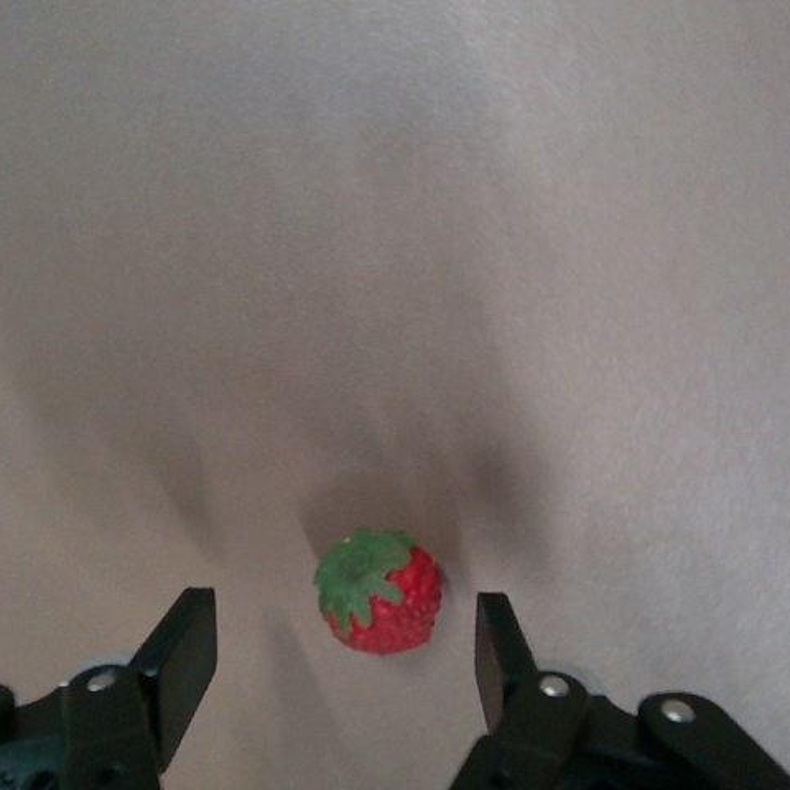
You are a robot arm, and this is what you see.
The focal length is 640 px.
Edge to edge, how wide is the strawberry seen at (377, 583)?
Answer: about 30 mm
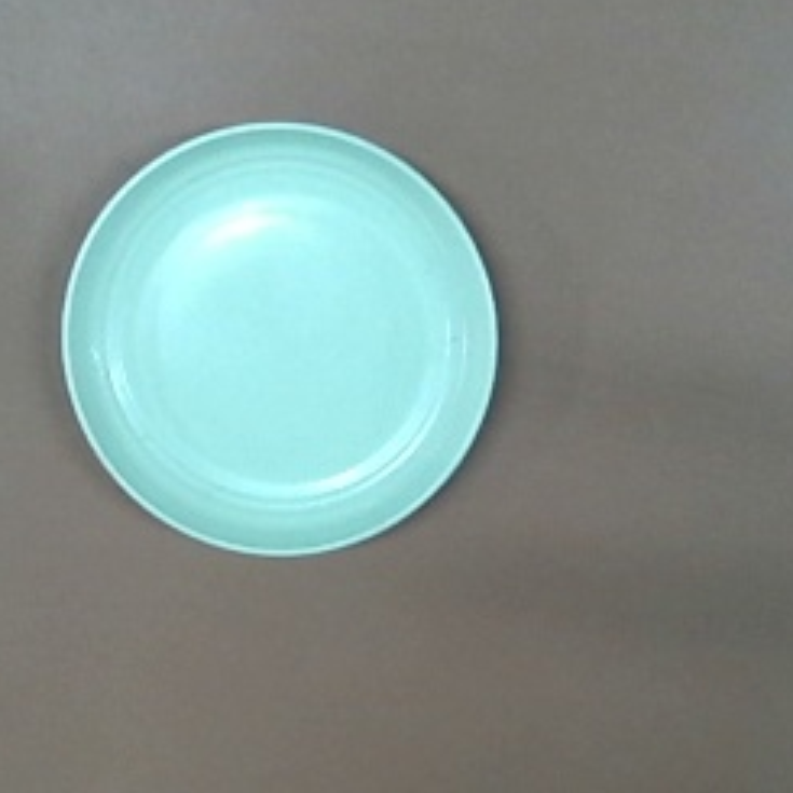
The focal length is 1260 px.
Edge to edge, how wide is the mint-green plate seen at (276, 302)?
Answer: about 198 mm
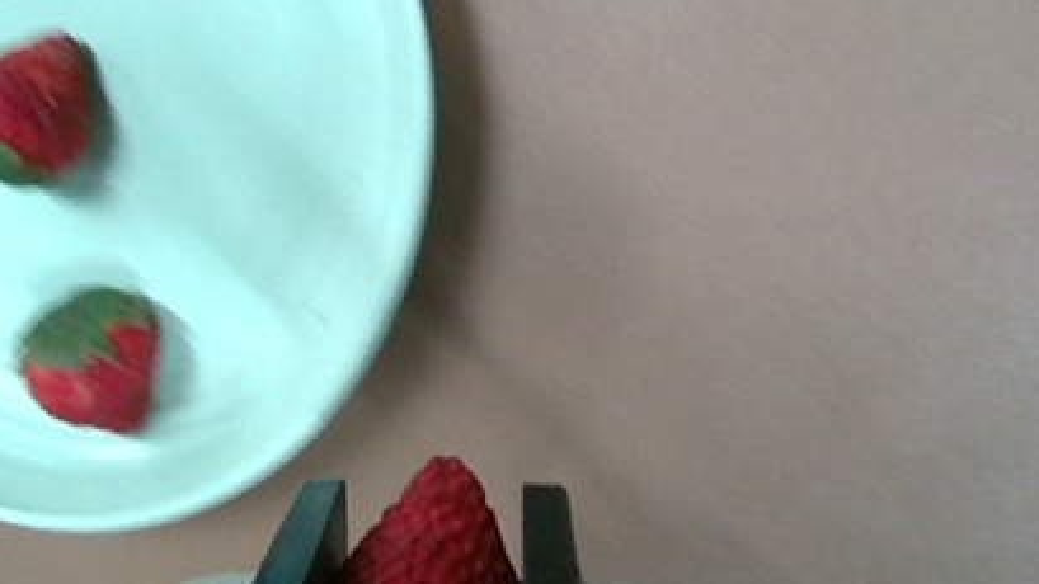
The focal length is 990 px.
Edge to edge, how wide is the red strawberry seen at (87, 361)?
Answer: about 29 mm
